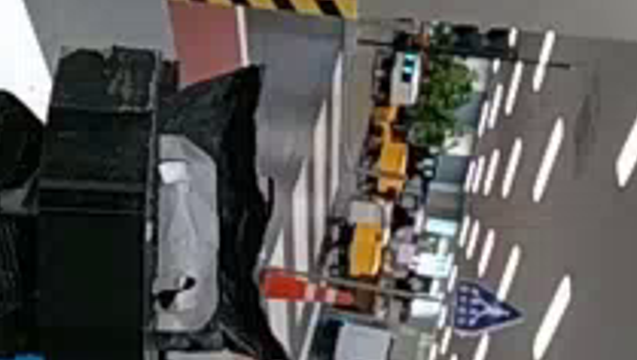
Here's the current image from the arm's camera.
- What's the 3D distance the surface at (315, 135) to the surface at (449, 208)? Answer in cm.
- 305.5 centimetres
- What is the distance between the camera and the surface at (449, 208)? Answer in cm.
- 878.3 centimetres
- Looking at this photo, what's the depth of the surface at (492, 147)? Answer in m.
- 8.531 metres
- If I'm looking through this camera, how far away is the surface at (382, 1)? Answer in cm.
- 255.5 centimetres
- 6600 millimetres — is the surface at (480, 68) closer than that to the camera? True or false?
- false
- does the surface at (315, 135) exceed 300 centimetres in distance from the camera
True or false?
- true
